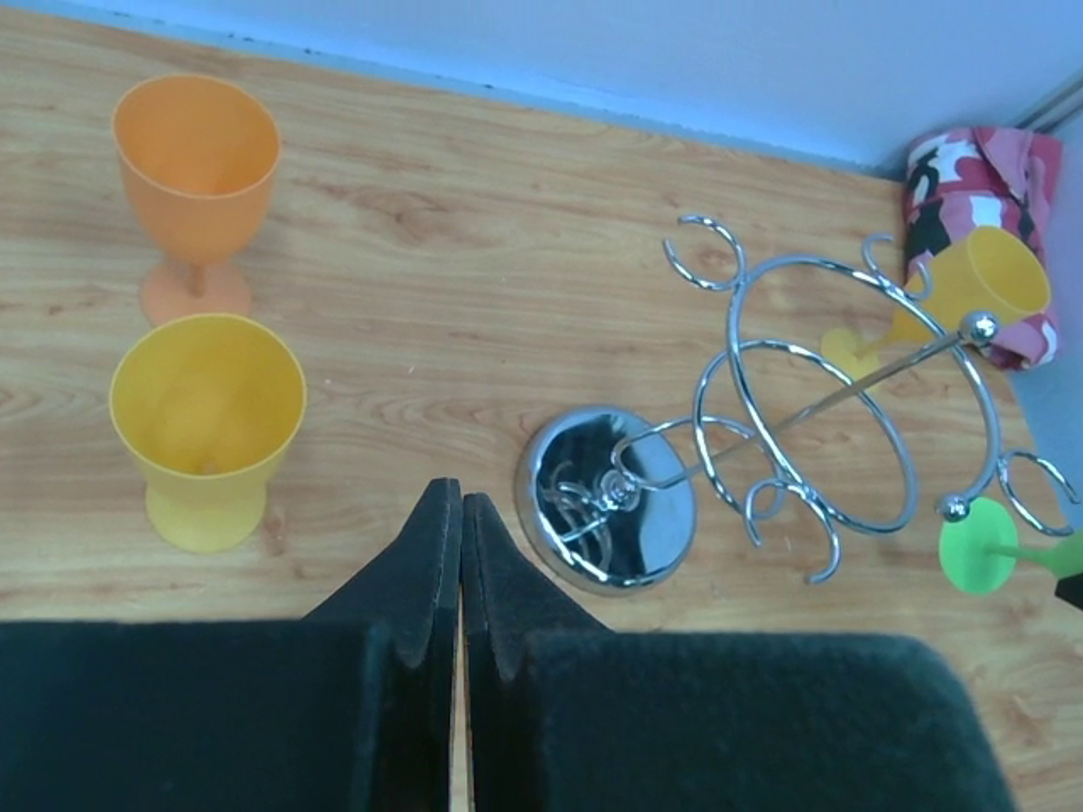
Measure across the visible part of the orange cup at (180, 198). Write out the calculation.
True size ≈ 7.7 cm
Opposite edges: (131, 207), (271, 183)
Apparent size = sqrt((271 - 131)^2 + (207 - 183)^2) = 142 px
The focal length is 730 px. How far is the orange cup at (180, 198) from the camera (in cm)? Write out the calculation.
Distance = focal length * true size / apparent size = 730 * 7.7 / 142 = 39.6 cm
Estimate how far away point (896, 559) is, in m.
0.636
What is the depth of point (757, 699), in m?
0.032
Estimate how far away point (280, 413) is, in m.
0.374
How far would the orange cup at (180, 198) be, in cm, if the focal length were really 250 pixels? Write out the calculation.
Distance = focal length * true size / apparent size = 250 * 7.7 / 142 = 13.6 cm
